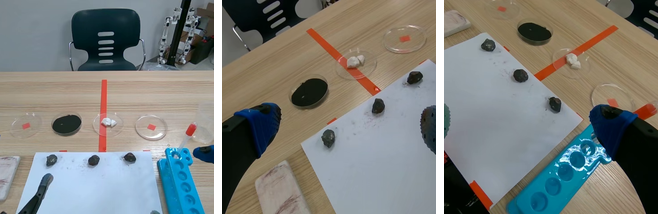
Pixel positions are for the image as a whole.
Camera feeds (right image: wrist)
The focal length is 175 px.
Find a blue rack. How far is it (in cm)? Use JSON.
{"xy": [576, 158], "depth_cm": 27.2}
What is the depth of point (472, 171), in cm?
25.3
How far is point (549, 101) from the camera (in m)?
0.336
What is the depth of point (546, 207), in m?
0.226
